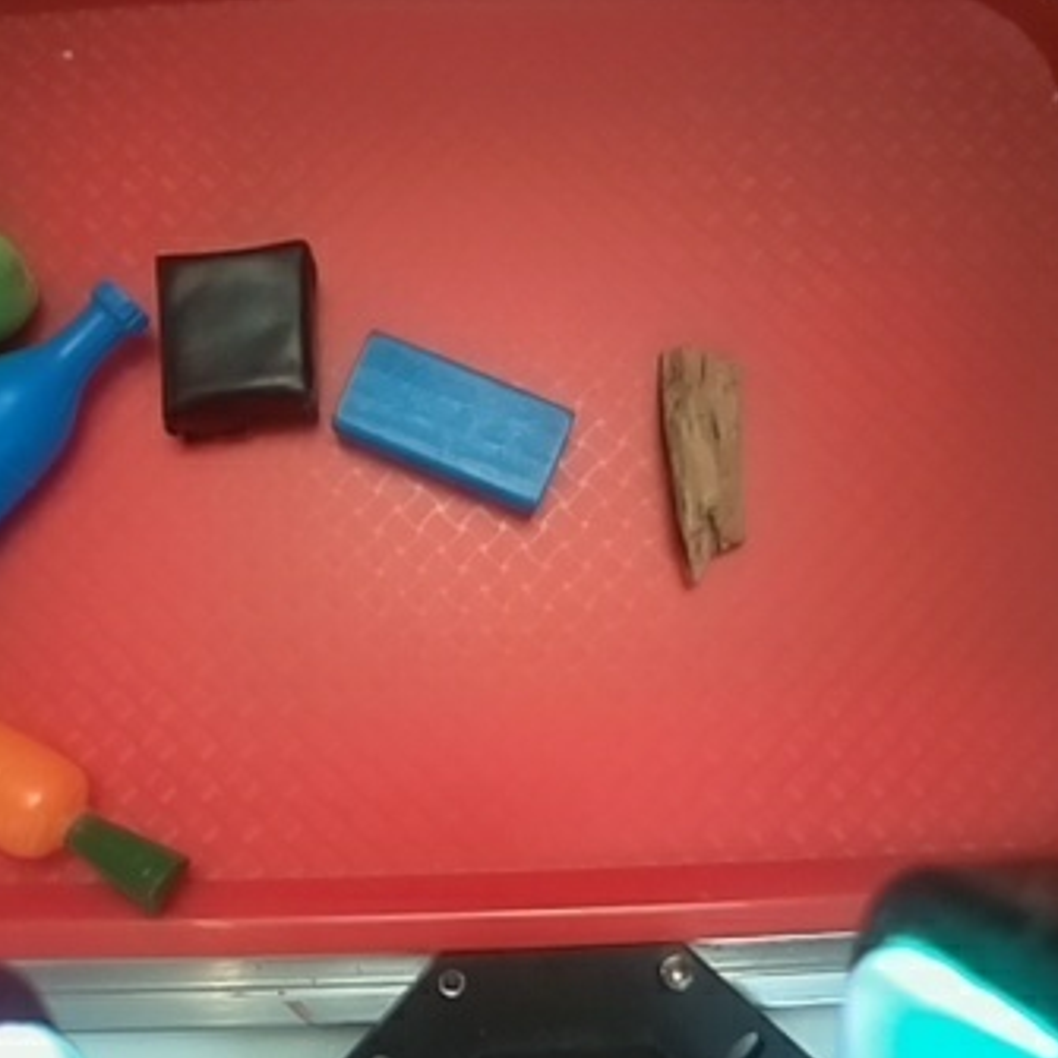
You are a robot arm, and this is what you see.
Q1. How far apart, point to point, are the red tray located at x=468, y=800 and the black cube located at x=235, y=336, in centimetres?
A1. about 14.1 cm

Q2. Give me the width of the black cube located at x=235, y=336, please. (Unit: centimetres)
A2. about 4.1 cm

